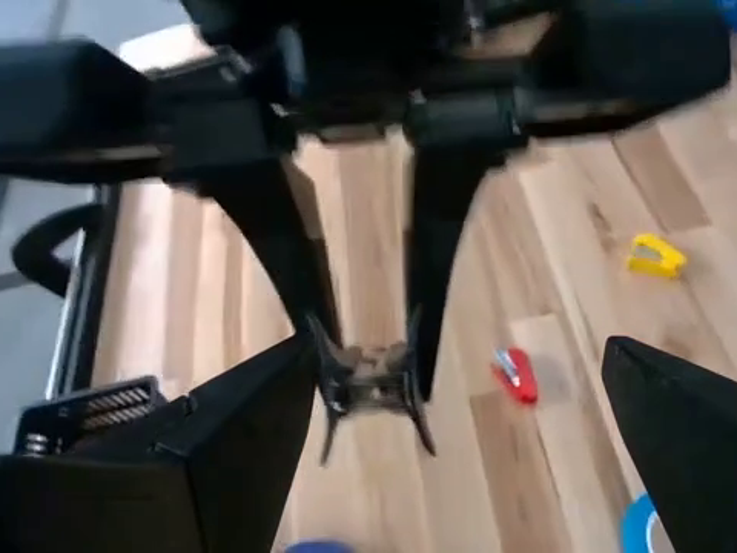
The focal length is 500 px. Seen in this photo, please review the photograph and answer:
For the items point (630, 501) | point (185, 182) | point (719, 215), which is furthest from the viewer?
point (719, 215)

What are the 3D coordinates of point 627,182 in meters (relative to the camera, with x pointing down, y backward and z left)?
(-0.083, -0.416, -0.227)

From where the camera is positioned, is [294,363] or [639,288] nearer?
[294,363]

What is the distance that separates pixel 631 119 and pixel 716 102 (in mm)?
404

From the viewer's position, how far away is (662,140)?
1.408ft

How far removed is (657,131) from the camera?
435 millimetres

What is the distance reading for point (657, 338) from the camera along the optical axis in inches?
13.54

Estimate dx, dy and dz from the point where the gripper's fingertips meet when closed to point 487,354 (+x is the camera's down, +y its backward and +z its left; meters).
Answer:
(0.039, -0.267, -0.071)

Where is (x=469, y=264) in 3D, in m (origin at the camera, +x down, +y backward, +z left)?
(-0.010, -0.418, -0.086)

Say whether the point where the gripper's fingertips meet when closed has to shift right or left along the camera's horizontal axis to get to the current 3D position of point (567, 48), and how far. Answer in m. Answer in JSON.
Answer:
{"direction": "right", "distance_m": 0.026}

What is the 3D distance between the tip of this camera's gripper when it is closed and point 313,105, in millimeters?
74

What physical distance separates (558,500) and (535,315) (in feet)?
0.440

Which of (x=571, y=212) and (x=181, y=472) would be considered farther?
(x=571, y=212)

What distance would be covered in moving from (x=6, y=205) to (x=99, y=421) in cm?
212.4

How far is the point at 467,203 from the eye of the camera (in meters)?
0.126

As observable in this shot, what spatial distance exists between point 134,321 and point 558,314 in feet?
1.250

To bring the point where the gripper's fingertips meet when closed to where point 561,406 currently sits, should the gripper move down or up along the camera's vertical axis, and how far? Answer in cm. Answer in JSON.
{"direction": "down", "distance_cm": 7.2}

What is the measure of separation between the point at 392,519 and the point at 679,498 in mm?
292

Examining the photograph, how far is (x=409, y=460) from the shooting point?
353 mm

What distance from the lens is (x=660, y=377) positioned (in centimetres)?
8.1

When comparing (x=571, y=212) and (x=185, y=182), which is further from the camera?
(x=571, y=212)

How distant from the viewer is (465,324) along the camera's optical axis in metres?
0.392

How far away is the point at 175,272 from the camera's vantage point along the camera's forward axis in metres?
0.504

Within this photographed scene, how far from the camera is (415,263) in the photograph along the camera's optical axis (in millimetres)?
131

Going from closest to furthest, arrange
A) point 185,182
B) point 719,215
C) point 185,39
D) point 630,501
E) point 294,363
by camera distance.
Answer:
point 294,363, point 185,182, point 630,501, point 719,215, point 185,39

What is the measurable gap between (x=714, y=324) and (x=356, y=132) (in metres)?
0.333

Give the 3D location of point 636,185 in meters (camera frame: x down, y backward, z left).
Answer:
(-0.080, -0.412, -0.234)
